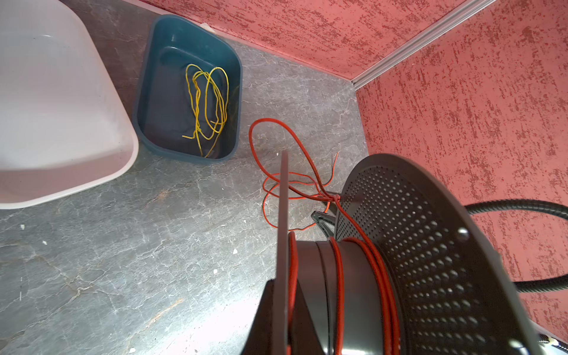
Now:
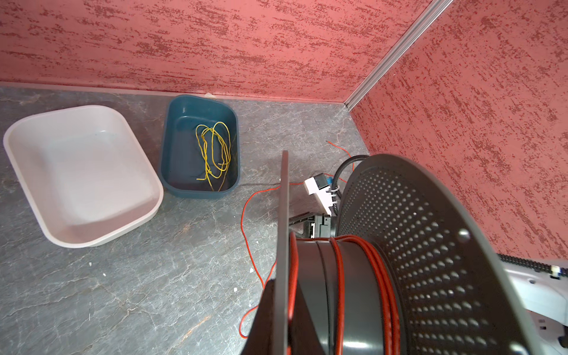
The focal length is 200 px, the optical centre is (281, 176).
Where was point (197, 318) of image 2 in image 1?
[169, 300]
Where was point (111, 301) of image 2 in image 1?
[55, 277]
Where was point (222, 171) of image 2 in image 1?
[214, 132]
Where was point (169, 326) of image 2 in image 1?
[133, 309]
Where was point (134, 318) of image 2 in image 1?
[86, 299]
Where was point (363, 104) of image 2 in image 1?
[371, 88]
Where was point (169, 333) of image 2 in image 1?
[132, 317]
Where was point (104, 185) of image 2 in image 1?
[47, 119]
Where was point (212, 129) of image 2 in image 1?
[207, 74]
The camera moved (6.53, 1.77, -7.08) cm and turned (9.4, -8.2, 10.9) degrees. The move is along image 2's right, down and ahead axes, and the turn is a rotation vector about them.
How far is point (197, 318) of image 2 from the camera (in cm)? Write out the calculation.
Match in image 1: (169, 300)
Lens distortion: small, but non-square pixels can throw off triangulation
Depth by eye ≈ 37.8 cm
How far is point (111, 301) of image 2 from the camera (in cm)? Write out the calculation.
Match in image 1: (55, 277)
Lens distortion: small, but non-square pixels can throw off triangulation
Depth by eye ≈ 33.9 cm
